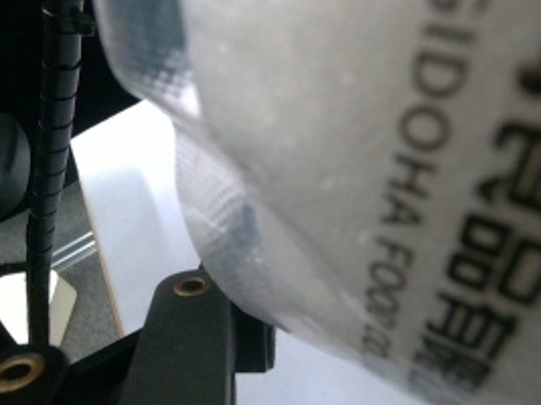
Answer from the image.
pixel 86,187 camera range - 33.4 centimetres.
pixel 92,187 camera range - 33.2 centimetres.
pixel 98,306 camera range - 116.8 centimetres.
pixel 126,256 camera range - 28.0 centimetres.
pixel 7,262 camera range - 132.0 centimetres.
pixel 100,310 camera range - 115.9 centimetres.
